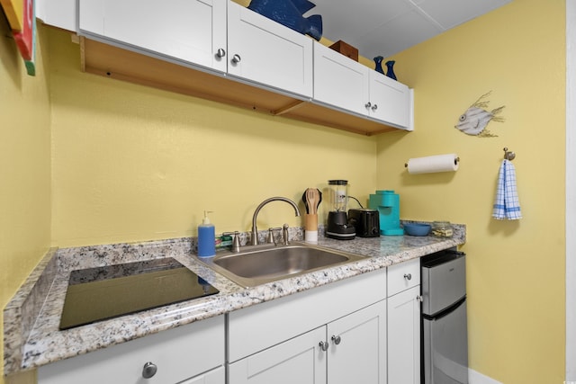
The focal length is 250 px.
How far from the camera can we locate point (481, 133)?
1607 millimetres

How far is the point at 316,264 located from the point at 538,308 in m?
1.23

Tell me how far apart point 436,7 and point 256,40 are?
3.98ft

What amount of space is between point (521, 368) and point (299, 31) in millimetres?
2234

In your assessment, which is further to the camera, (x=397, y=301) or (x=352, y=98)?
(x=352, y=98)

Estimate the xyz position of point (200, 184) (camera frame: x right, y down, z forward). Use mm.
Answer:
(-445, -36, 1285)

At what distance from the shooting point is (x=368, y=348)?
112 centimetres

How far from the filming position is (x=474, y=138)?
5.37ft

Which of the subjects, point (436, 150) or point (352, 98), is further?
point (436, 150)

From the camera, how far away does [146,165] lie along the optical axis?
1.14m

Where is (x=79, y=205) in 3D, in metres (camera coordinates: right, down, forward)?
(-0.82, 0.05, 1.00)

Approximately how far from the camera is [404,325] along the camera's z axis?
128 centimetres

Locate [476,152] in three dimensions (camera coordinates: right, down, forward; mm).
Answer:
(1211, -254, 1628)

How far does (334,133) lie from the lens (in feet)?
6.27

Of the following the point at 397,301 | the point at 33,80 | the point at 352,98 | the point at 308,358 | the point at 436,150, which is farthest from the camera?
the point at 436,150

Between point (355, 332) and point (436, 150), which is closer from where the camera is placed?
point (355, 332)

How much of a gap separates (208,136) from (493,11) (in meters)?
1.90

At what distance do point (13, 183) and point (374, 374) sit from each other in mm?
1424

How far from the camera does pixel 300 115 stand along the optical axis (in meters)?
1.65

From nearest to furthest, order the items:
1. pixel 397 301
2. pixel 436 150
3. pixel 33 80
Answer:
1. pixel 33 80
2. pixel 397 301
3. pixel 436 150

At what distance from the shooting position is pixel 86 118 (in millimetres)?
1022

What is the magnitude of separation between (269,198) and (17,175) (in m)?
1.05

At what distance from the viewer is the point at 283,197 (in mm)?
1534
